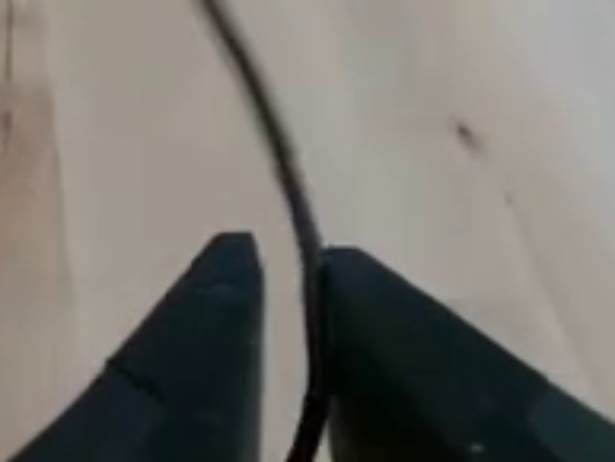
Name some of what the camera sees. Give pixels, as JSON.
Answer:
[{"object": "thin cord", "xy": [304, 234]}]

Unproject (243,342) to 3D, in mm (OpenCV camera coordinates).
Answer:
(-5, 9, 82)

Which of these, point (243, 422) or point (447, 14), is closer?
point (243, 422)

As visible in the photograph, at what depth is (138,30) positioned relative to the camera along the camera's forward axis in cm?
30.0

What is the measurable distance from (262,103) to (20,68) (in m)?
0.071

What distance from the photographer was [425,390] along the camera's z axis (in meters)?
0.076

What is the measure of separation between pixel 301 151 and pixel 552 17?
0.436 ft

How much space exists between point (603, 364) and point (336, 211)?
82mm

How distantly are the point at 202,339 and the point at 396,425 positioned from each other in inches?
0.63

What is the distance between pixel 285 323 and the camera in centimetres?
26.2

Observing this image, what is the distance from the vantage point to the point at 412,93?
32.6 centimetres

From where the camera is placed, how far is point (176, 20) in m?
0.307

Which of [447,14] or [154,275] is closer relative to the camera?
[154,275]

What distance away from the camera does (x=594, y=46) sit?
1.232 feet

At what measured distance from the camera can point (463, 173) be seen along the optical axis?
315 mm

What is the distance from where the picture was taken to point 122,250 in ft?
0.839

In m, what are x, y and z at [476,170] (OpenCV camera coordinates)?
(0.049, -0.019, 0.317)
